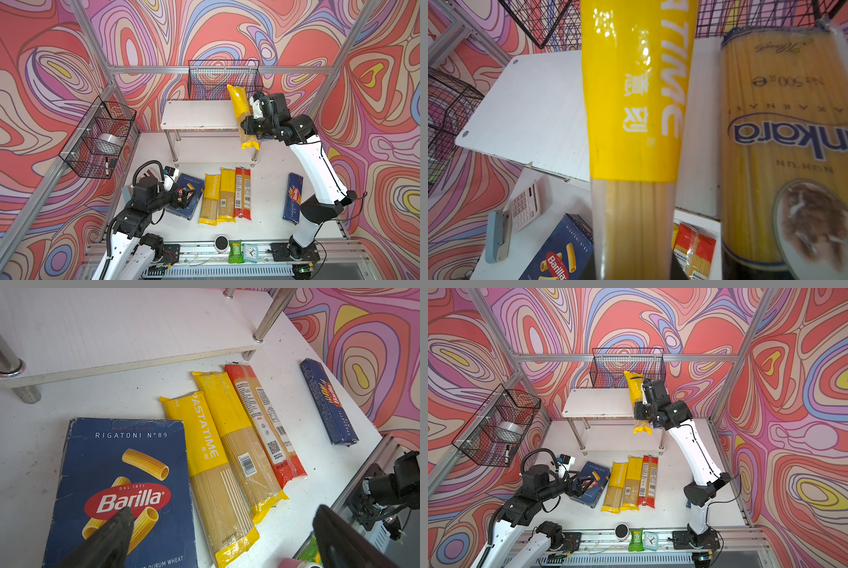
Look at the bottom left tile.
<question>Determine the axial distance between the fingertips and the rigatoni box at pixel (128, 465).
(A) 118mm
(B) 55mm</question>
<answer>A</answer>
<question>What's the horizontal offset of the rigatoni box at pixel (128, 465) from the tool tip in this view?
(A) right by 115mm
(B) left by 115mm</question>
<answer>B</answer>
